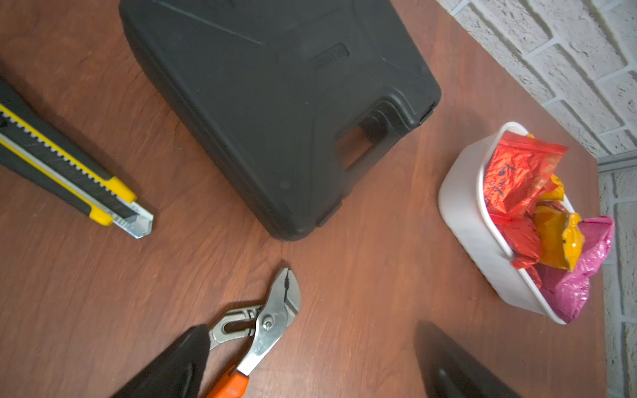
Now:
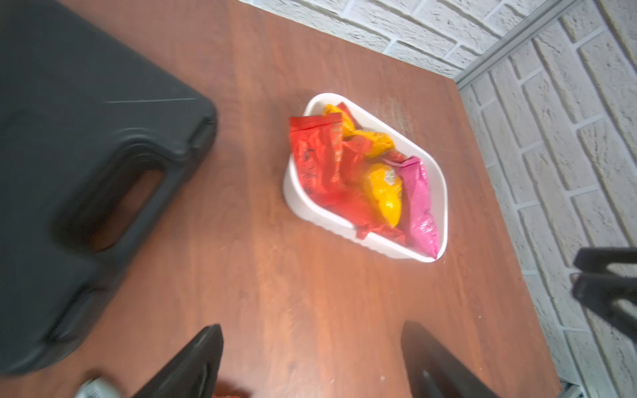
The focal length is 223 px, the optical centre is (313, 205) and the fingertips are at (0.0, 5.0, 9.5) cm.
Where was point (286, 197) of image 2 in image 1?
[441, 199]
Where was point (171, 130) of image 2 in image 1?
[413, 102]
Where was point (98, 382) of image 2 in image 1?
[290, 273]
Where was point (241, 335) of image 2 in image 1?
[376, 297]
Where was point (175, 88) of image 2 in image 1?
[424, 68]
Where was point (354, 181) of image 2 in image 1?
[529, 213]
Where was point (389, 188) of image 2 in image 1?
[577, 234]
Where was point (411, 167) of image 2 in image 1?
[597, 226]
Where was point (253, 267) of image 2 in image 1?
[399, 244]
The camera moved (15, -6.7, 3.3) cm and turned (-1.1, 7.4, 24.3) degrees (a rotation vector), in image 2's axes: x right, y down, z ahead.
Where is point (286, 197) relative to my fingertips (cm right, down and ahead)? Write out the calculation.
Same point in image 1: (441, 199)
Lens distortion: small
Without the rotation = (441, 199) rotated by (1.1, -7.4, -24.3) degrees = (393, 152)
Shift in x = 393 - 286 = 107 px
Pixels from centre = 393 - 313 = 80 px
Depth = (focal length * move right - pixels from centre * move ahead) / shift = (223 * 15 - 80 * 3.3) / 107 = (3345 - 264) / 107 = 3081 / 107 = 28.8 cm
Right of the camera: about -3.4 cm
Down from the camera: about -0.9 cm
From the fingertips = (right, down, depth) - fingertips = (-3.4, -0.9, 28.8) - (0.0, 5.0, 9.5) = (-3.4, -5.9, 19.3) cm
Is that point where the fingertips would close? no
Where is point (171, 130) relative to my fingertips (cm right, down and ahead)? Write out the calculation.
Same point in image 1: (413, 102)
Lens distortion: small
Without the rotation = (413, 102) rotated by (1.1, -7.4, -24.3) degrees = (332, 75)
Shift in x = 332 - 171 = 161 px
Pixels from centre = 332 - 313 = 19 px
Depth = (focal length * move right - pixels from centre * move ahead) / shift = (223 * 15 - 19 * 3.3) / 161 = (3345 - 62.7) / 161 = 3282.3 / 161 = 20.4 cm
Right of the camera: about -13.0 cm
Down from the camera: about -6.4 cm
From the fingertips = (right, down, depth) - fingertips = (-13.0, -6.4, 20.4) - (0.0, 5.0, 9.5) = (-13.0, -11.4, 10.9) cm
Is that point where the fingertips would close? no
